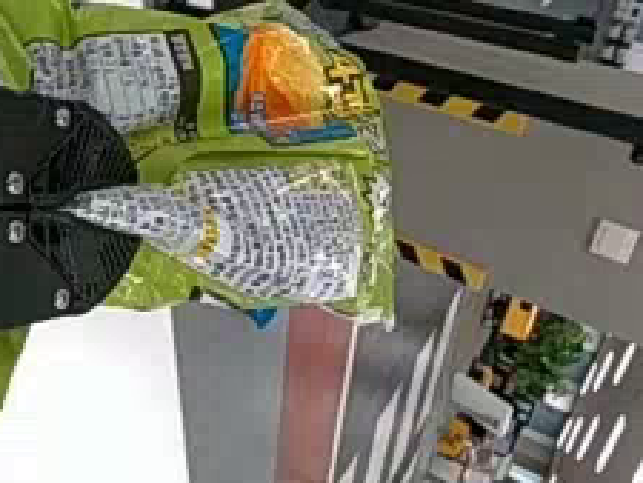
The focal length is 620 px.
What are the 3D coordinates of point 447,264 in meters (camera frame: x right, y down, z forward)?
(0.469, 0.083, 2.319)

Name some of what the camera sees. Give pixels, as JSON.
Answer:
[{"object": "green bag", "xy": [275, 218]}]

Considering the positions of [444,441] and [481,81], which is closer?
[481,81]

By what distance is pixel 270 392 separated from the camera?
3021 mm

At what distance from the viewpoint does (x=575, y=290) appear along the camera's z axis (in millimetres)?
2112

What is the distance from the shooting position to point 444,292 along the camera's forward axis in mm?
6446

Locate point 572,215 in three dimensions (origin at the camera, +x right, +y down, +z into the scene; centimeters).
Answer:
(82.3, -8.6, 201.4)

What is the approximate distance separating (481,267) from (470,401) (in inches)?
292.55

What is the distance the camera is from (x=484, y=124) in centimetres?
202.4

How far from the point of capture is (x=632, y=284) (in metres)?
2.014

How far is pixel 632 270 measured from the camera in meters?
1.997

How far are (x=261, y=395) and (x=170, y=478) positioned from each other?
2154 millimetres

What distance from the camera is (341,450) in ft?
16.237

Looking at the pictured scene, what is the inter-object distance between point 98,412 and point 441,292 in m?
5.890

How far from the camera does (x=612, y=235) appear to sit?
1972mm

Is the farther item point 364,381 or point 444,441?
point 444,441

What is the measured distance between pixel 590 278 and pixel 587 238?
0.146m

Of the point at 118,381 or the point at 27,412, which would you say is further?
the point at 118,381
